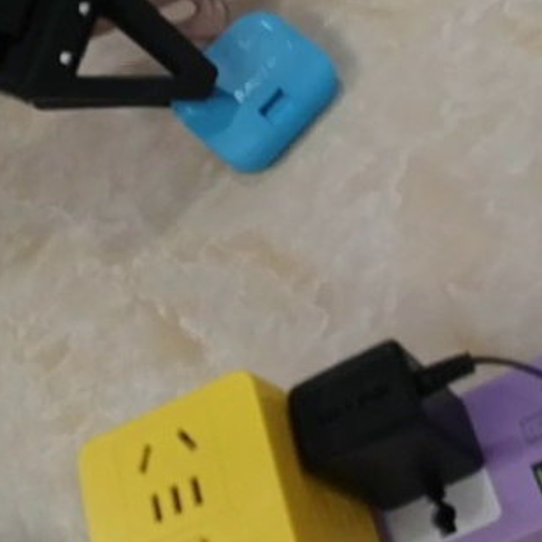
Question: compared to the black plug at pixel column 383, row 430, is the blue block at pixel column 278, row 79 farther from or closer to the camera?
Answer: farther

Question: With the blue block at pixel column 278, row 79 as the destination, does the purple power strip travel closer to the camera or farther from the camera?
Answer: farther

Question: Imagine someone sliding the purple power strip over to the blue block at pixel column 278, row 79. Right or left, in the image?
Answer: left

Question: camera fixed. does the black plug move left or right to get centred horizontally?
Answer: left

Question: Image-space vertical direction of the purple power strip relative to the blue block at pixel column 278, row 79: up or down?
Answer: down

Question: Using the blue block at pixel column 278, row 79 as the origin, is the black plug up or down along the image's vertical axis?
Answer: down

